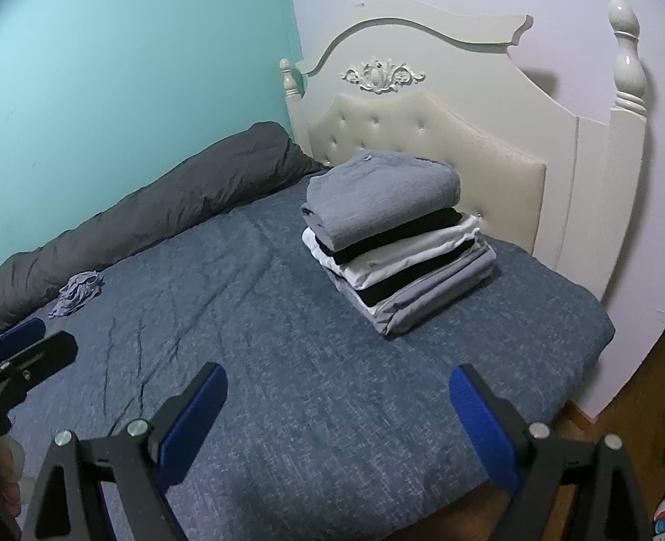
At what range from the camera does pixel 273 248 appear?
33.13 inches

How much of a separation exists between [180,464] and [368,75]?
96.2 centimetres

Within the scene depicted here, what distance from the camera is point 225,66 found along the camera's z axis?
108.3cm

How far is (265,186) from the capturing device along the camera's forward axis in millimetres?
1134

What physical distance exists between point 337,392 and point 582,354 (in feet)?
1.330

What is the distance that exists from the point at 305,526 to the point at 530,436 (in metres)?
0.334

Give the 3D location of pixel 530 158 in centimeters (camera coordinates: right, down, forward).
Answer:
(38.9, -22.9, 47.0)

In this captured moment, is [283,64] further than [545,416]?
Yes

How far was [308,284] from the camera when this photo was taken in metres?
0.674

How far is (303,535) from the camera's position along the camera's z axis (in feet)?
0.817

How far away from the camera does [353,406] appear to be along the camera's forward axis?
0.394 meters

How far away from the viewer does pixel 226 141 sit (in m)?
1.121

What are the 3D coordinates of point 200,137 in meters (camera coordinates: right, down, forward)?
(-0.613, -0.625, 1.198)

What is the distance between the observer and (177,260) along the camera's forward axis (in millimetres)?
904

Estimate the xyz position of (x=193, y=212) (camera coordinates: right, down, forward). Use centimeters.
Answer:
(-53.7, -23.0, 105.7)

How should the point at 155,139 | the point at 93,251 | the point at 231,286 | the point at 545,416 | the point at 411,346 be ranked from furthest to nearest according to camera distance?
1. the point at 155,139
2. the point at 93,251
3. the point at 231,286
4. the point at 411,346
5. the point at 545,416

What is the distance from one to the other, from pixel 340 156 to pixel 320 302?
0.713 m

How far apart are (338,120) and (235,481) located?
109.4 centimetres

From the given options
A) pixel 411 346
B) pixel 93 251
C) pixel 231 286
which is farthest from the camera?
pixel 93 251

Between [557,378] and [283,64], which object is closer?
[557,378]

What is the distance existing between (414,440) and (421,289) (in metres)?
0.232

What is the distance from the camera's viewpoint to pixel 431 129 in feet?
2.170

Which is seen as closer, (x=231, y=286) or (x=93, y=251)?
(x=231, y=286)
